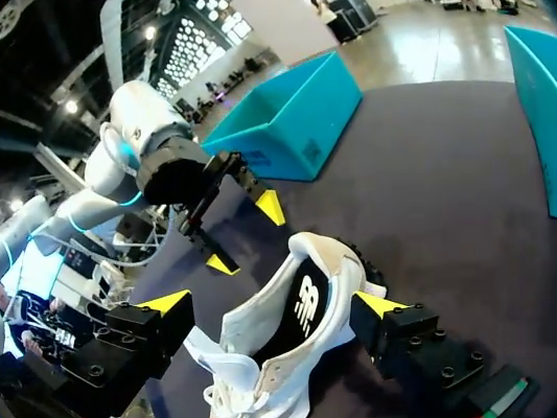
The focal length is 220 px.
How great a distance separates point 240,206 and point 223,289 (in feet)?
0.704

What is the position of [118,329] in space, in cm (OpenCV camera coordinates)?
(-6.6, 5.0, 6.3)

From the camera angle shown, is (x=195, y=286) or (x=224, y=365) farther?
(x=195, y=286)

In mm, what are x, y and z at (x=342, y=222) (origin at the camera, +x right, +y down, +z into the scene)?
(94, 19, 316)

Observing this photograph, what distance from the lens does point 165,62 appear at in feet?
17.795

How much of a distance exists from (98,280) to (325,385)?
3.732 metres

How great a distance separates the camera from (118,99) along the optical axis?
26.9 centimetres

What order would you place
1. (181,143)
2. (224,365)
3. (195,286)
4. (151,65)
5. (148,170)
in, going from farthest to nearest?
(151,65) > (195,286) > (181,143) > (148,170) > (224,365)

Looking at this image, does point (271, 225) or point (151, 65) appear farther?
point (151, 65)

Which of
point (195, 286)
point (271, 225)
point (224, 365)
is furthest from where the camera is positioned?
point (195, 286)

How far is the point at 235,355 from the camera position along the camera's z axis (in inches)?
4.80

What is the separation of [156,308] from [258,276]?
28.6 cm

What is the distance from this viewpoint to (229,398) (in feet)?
0.481

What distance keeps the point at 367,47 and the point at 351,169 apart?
4.158 meters

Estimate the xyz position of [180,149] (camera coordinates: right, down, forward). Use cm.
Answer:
(-11.4, -7.0, 23.3)

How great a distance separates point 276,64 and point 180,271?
6.375 m

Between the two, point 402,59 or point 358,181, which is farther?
point 402,59

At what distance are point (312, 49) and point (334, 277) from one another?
568.9cm

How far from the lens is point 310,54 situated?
438.1cm

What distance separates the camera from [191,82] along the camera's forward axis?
19.039 ft

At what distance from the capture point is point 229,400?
0.145 meters

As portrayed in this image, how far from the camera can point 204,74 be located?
18.561 feet

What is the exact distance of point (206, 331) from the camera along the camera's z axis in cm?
34.8
